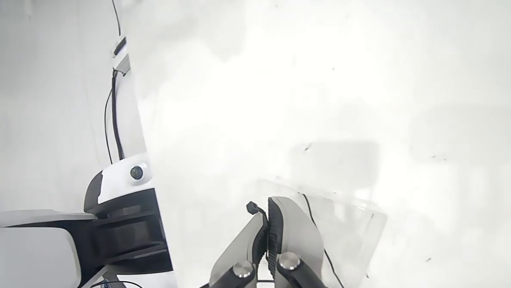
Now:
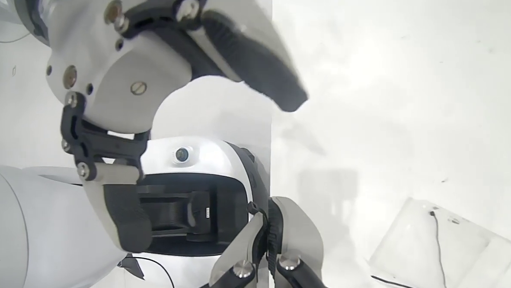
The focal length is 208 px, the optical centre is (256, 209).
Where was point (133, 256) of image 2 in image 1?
[118, 280]
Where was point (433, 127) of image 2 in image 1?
[279, 89]
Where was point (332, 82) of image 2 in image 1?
[179, 70]
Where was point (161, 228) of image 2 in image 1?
[138, 248]
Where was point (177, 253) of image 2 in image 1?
[155, 270]
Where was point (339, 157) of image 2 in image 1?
[200, 148]
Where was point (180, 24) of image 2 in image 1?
moved
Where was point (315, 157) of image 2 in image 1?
[182, 154]
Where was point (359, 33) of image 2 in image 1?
[192, 9]
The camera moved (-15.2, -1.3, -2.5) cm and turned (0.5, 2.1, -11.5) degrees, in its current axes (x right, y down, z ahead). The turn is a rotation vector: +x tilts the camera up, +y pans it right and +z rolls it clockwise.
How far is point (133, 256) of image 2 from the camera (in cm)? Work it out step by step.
Same point in image 1: (118, 280)
Lens distortion: too large to triangulate
Estimated depth: about 85.6 cm
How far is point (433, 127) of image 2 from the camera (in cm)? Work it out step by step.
Same point in image 1: (279, 89)
Lens distortion: too large to triangulate
Estimated depth: about 20.7 cm
